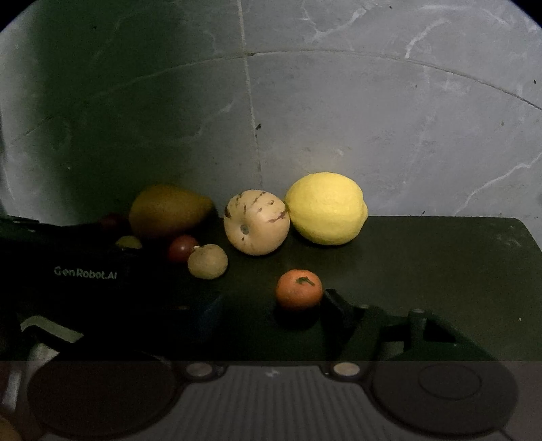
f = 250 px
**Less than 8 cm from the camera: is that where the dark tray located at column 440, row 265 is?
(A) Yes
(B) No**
(B) No

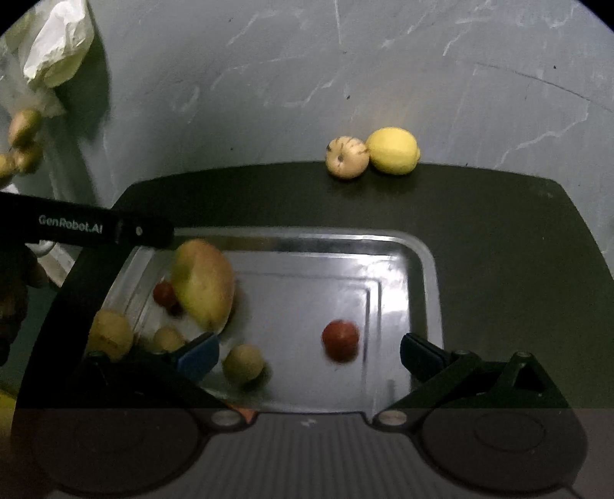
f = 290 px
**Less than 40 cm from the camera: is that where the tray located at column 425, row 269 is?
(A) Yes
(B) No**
(A) Yes

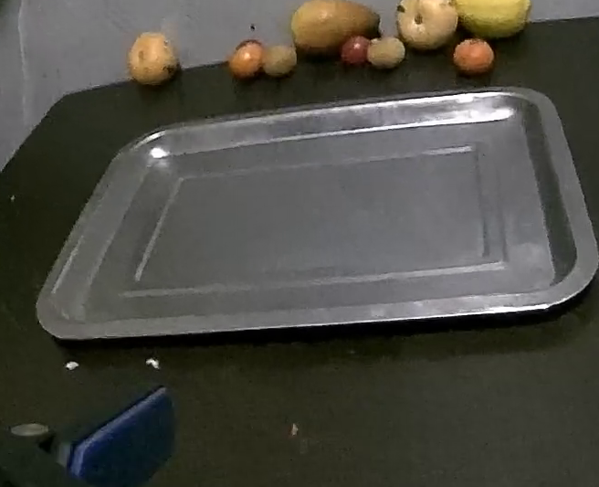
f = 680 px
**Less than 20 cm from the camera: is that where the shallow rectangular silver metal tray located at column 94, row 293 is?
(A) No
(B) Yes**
(A) No

